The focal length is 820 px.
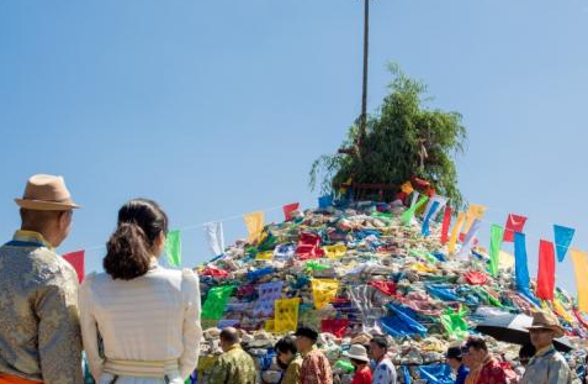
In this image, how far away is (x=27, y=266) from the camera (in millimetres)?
3743

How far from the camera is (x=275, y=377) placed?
13.4m

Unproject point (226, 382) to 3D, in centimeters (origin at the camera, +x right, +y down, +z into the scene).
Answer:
(-67, 189, 813)

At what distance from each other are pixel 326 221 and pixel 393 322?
866cm

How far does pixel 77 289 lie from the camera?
3.88 meters

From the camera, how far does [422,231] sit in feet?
80.0

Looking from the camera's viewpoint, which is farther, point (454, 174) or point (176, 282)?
point (454, 174)

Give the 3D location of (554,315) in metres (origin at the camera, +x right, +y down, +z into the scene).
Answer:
(6.32, 2.99, 19.63)

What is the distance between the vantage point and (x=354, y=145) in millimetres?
28903

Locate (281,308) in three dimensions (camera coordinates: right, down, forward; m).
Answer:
(-0.27, 2.52, 17.74)

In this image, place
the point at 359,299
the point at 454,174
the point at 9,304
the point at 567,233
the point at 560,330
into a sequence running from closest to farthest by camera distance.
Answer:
the point at 9,304
the point at 560,330
the point at 567,233
the point at 359,299
the point at 454,174

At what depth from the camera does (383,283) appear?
58.8ft

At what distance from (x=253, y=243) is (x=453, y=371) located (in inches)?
502

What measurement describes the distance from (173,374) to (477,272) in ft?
56.7

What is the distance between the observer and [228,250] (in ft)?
84.2

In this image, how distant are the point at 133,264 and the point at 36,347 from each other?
57 centimetres

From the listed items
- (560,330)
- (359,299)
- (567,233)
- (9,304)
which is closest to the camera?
(9,304)

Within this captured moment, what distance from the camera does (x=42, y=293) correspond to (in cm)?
371

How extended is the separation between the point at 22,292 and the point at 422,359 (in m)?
10.4

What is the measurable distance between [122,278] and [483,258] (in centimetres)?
2051

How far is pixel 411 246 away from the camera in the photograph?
889 inches

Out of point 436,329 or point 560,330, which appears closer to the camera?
point 560,330

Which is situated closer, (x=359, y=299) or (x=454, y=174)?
(x=359, y=299)
